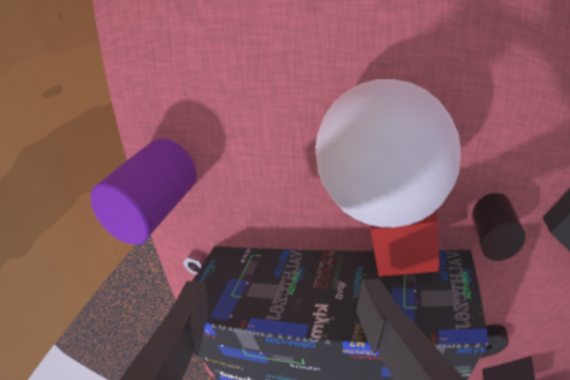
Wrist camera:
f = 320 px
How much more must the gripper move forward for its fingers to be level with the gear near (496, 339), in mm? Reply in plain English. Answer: The fingertips would draw level with the gear near (496, 339) after a forward move of 26 mm.
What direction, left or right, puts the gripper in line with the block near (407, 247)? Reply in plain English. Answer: Measured against the claw, the block near (407, 247) lies right.
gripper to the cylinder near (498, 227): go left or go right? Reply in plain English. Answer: With respect to the fingers, the cylinder near (498, 227) is located on the right.
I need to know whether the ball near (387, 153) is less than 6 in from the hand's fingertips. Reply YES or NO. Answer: YES
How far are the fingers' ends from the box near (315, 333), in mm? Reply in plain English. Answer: From the end effector fingertips to the box near (315, 333) it is 34 mm.
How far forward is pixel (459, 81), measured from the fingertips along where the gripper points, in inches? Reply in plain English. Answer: Depth-wise, along the approach, pixel (459, 81) lies in front of the fingers by 0.5 in.
